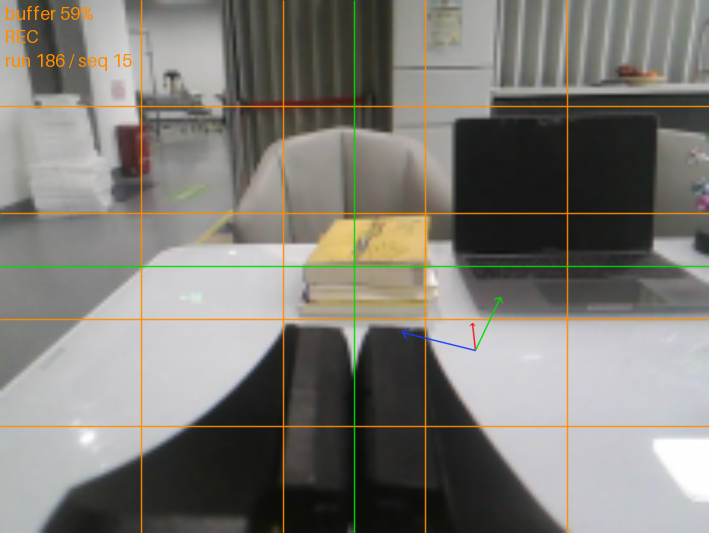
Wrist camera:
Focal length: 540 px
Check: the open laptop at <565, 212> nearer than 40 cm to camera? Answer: no
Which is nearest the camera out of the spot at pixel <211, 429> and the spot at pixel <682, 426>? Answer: the spot at pixel <211, 429>
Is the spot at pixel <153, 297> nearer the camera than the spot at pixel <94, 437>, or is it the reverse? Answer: the spot at pixel <94, 437>
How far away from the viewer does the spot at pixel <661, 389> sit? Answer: 49.5 cm
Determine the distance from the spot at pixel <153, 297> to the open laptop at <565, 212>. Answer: 61.1 cm
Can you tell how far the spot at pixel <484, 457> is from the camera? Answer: 7.8 cm
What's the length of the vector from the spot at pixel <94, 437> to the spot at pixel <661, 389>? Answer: 48.7 cm
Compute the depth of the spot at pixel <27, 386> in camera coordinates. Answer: 52.8 cm
